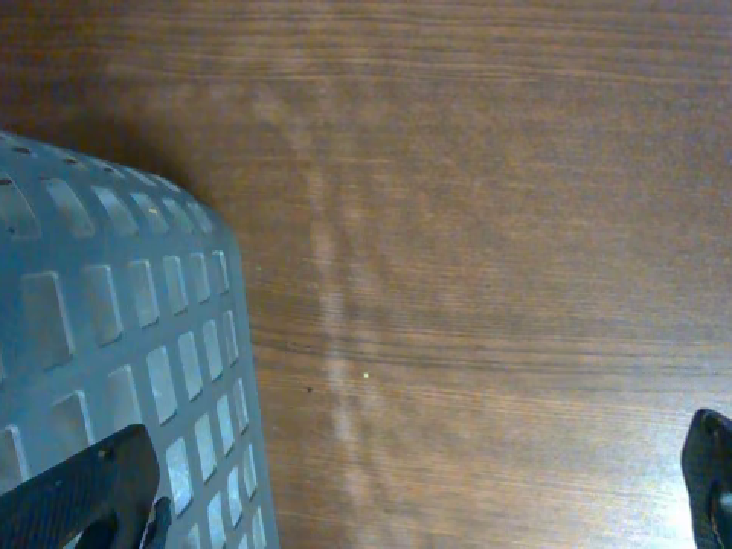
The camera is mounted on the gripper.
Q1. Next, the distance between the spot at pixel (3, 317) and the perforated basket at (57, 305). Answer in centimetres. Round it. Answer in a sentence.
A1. In the real scene, the spot at pixel (3, 317) and the perforated basket at (57, 305) are separated by 2 cm, point to point.

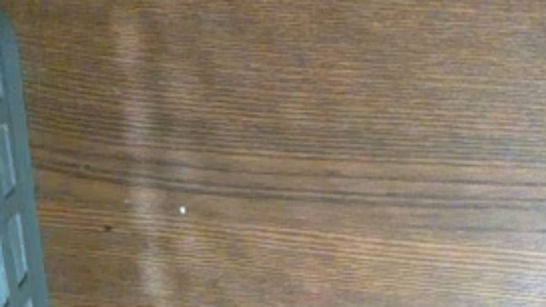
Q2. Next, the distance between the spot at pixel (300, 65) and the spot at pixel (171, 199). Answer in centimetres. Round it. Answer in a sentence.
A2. In the real scene, the spot at pixel (300, 65) and the spot at pixel (171, 199) are separated by 9 cm, point to point.

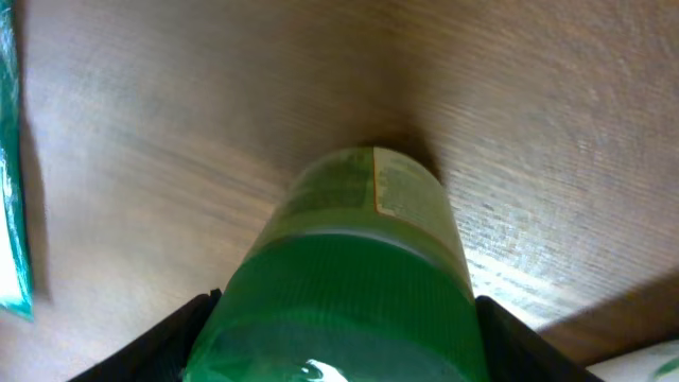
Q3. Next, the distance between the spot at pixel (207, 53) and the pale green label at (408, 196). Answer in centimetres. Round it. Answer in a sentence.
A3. In the real scene, the spot at pixel (207, 53) and the pale green label at (408, 196) are separated by 10 cm, point to point.

